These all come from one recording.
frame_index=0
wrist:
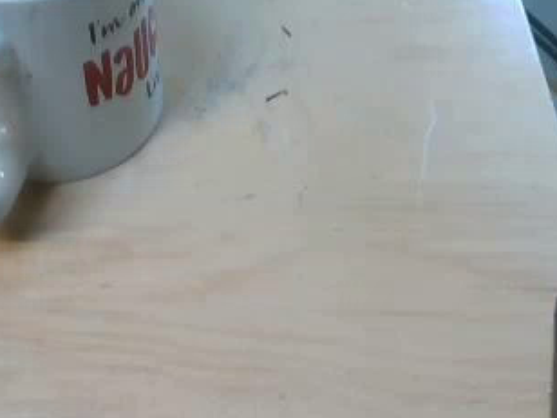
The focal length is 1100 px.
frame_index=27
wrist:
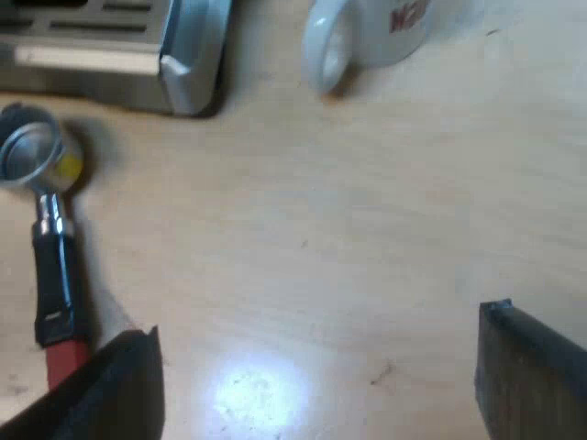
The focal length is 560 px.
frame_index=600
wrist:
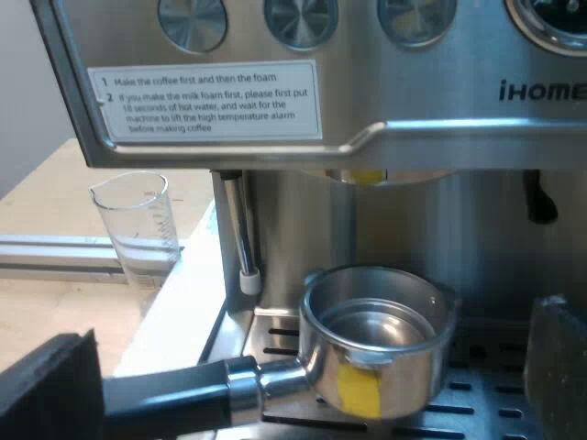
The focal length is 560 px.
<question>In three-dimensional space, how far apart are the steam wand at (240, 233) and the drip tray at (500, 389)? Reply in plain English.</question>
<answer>The distance of the steam wand at (240, 233) from the drip tray at (500, 389) is about 16.9 cm.</answer>
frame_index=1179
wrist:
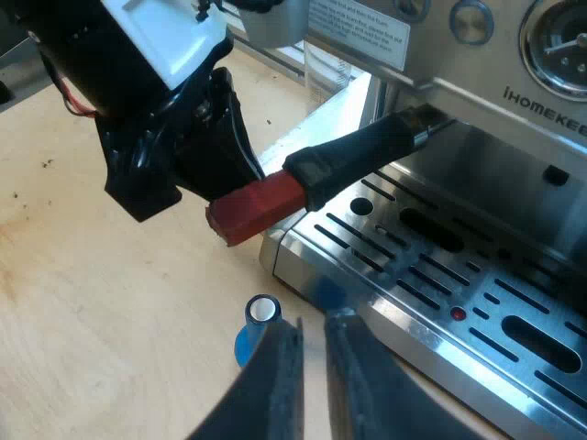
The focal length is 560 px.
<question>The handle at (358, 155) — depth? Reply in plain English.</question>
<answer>The camera sees the handle at (358, 155) at a depth of 29.1 cm.</answer>
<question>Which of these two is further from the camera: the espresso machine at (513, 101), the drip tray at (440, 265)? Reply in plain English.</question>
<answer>When the espresso machine at (513, 101) and the drip tray at (440, 265) are compared by camera distance, the farther is the drip tray.</answer>
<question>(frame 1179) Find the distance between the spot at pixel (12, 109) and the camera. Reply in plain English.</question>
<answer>The z-distance from the camera to the spot at pixel (12, 109) is 60.7 cm.</answer>
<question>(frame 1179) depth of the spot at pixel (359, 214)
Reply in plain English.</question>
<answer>The scene depth at the spot at pixel (359, 214) is 45.4 cm.</answer>
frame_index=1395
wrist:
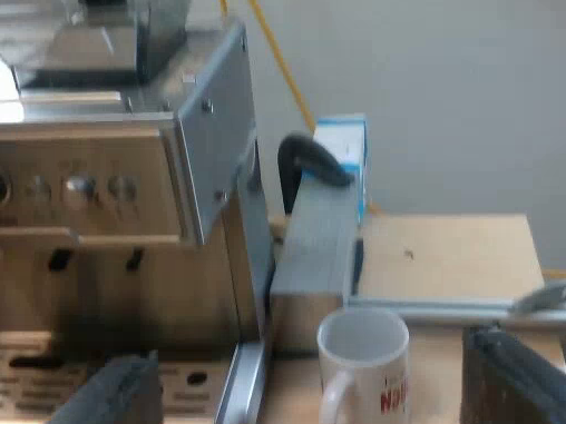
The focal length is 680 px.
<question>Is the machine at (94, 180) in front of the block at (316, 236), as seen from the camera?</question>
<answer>yes</answer>
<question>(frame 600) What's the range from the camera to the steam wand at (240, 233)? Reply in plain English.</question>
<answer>The steam wand at (240, 233) appears at a camera distance of 32.9 cm.</answer>
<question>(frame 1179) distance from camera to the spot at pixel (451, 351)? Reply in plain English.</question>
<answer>The spot at pixel (451, 351) sits 38.2 cm from the camera.</answer>
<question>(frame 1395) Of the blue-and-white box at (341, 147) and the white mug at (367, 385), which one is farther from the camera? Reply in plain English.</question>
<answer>Of the white mug at (367, 385) and the blue-and-white box at (341, 147), the one with the larger depth is the blue-and-white box.</answer>
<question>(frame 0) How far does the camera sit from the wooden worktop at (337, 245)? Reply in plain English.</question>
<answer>The depth of the wooden worktop at (337, 245) is 39.9 cm.</answer>
